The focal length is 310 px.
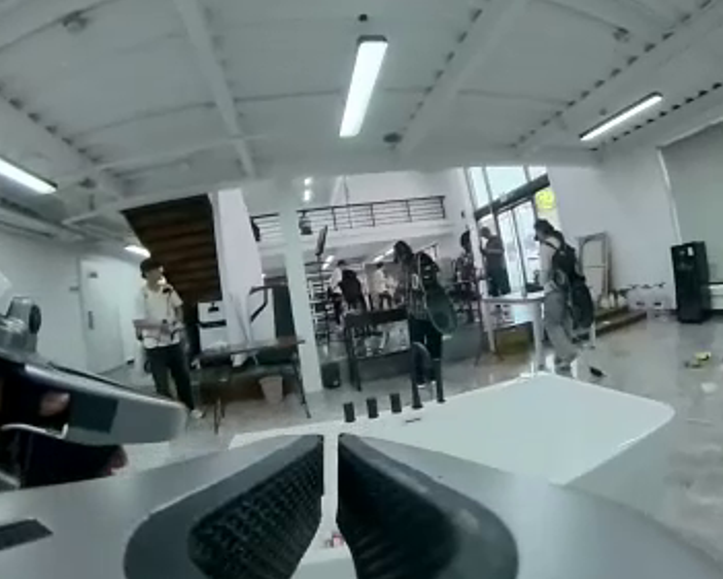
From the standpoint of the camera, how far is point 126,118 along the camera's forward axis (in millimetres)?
2093

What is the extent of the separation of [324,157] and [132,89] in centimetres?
234.3

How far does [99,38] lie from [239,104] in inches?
52.00

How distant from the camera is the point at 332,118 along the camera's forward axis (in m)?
3.003

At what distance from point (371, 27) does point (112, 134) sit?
8.339 ft

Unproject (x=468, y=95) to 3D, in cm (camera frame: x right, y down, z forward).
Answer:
(115.0, -199.0, 286.6)

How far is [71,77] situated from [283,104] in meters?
1.811

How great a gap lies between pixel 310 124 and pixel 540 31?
7.699 feet

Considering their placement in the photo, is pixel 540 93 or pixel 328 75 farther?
pixel 540 93

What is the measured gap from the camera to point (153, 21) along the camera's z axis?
129.7 cm

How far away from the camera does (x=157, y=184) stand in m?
3.411

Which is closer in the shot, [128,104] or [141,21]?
[141,21]

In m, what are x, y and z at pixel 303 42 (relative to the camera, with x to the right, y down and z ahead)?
(-0.379, -1.802, 1.868)

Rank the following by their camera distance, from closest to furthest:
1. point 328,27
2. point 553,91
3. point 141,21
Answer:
point 141,21 < point 328,27 < point 553,91

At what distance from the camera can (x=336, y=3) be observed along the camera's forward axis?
1573 mm

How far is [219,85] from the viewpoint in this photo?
6.324ft

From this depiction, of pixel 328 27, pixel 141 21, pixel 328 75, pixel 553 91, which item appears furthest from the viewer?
pixel 553 91

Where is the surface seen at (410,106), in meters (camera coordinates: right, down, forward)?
(0.555, -1.927, 3.000)

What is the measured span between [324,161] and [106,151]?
2548 millimetres

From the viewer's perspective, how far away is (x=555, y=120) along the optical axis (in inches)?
136.23

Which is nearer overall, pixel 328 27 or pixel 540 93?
pixel 328 27

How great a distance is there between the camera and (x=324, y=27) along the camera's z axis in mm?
1771

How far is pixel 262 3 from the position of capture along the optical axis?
1.443 meters
